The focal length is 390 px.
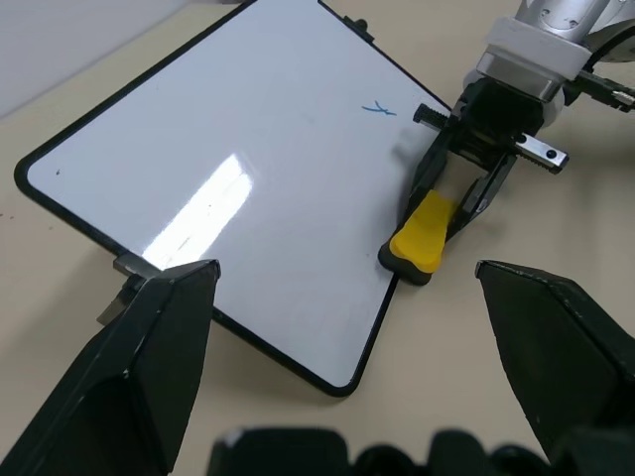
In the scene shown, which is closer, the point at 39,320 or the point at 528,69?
the point at 528,69

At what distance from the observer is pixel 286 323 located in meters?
0.201

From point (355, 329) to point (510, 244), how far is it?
0.410ft

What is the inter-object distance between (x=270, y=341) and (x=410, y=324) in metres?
0.086

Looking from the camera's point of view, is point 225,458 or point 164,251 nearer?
point 225,458

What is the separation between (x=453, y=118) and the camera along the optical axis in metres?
0.255

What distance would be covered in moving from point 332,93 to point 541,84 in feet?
0.463

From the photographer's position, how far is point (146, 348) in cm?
6.2

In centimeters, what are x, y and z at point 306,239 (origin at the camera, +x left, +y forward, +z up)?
(0.7, 22.8, 0.1)

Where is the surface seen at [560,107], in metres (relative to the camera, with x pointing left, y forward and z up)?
(-0.154, 0.241, 0.086)

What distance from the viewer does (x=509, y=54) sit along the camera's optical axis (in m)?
0.209

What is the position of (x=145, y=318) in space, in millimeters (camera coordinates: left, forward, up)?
(30, 66, -13)

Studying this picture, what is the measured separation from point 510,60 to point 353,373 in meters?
0.193

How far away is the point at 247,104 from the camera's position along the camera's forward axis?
24.6cm

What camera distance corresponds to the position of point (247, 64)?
259 millimetres

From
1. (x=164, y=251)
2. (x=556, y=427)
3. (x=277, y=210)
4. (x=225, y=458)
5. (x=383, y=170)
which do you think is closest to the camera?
(x=225, y=458)

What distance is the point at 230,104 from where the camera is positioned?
9.42 inches

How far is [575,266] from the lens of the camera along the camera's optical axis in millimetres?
241

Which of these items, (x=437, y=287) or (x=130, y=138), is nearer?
(x=130, y=138)

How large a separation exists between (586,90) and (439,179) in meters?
0.110

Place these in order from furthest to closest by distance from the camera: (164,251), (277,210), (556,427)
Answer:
(277,210), (164,251), (556,427)

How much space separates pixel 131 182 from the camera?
0.626ft

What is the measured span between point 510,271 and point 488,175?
183mm
